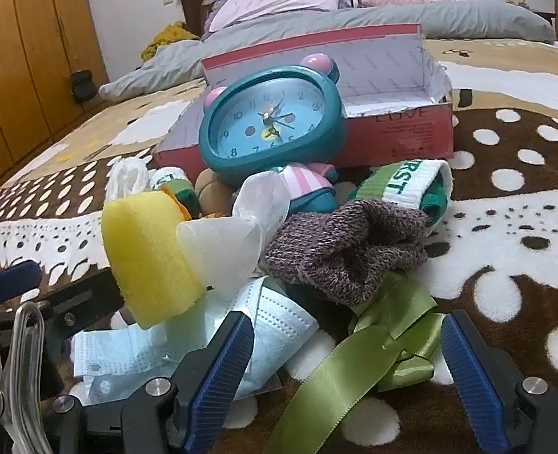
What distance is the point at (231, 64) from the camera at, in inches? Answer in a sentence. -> From the viewpoint of this photo, the point at (231, 64) is 16.2 inches away.
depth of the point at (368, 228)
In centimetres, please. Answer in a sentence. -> From the viewpoint of this photo, the point at (368, 228) is 15.6 centimetres away.
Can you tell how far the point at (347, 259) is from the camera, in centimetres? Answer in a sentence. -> Measured from the camera, the point at (347, 259) is 15.9 centimetres away.
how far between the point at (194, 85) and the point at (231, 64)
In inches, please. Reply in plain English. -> Straight-line distance, the point at (194, 85) to the point at (231, 64): 25.5 inches.
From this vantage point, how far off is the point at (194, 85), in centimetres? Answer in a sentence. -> In camera coordinates, the point at (194, 85) has a depth of 98.9 centimetres.
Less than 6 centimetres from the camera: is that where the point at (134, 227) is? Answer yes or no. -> no
